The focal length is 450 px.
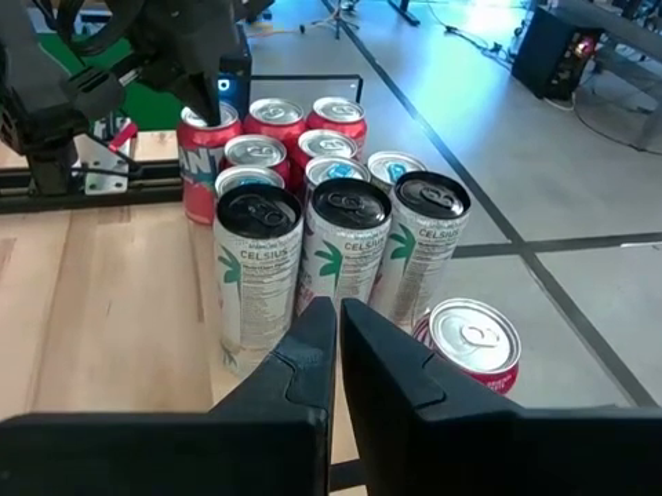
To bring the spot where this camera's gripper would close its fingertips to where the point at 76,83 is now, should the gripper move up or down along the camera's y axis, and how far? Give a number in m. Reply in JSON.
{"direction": "up", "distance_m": 0.138}

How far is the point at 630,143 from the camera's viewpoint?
9.149 ft

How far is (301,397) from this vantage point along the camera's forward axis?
0.061 meters

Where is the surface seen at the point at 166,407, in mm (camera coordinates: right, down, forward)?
(-143, 138, 381)

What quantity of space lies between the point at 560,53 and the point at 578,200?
125.7 cm

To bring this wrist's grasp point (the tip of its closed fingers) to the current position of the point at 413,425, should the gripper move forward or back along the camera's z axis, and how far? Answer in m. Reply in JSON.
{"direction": "back", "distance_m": 0.051}

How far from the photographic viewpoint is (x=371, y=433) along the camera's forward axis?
3.14 inches

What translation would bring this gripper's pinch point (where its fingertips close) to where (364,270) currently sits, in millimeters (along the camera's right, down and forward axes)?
(19, -2, 195)

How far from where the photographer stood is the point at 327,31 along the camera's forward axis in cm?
376.0

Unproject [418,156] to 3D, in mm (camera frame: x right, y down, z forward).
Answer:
(461, -487, 2409)

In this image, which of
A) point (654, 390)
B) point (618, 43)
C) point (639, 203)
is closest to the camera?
point (654, 390)

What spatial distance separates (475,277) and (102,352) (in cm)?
156.4

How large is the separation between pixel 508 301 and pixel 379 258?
1.535m

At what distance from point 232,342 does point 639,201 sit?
260.7 cm

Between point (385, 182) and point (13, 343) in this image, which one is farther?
point (13, 343)

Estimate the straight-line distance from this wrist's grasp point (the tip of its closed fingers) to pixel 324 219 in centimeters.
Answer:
17.7

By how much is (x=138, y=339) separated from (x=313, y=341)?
1.306 ft

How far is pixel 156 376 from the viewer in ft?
1.315

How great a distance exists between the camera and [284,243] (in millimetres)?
266

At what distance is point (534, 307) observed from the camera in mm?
1696

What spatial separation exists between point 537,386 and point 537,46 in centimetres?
261.6

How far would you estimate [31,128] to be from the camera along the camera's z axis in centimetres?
44.9

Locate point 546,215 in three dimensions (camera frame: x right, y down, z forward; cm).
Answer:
(100.4, -15.2, 214.9)

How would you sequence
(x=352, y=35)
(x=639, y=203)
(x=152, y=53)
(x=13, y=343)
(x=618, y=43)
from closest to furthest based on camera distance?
(x=152, y=53) < (x=13, y=343) < (x=639, y=203) < (x=618, y=43) < (x=352, y=35)

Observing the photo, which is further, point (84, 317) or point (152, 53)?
point (84, 317)

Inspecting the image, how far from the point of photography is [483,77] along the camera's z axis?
3.358m

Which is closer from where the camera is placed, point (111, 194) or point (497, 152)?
point (111, 194)
